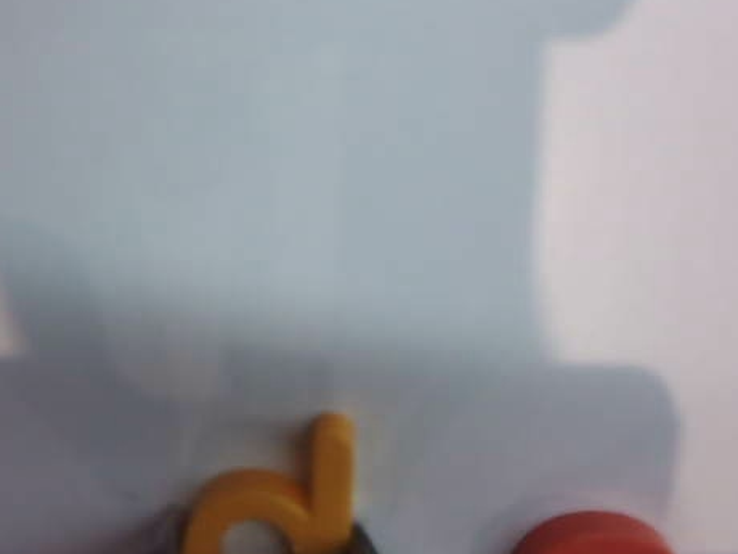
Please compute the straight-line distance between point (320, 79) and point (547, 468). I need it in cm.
5.8
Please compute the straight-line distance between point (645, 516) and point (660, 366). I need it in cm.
2.1
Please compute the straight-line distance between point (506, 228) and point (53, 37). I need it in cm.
5.8
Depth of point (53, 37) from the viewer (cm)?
8.2
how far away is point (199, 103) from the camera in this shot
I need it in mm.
85
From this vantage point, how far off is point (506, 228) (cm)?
9.0
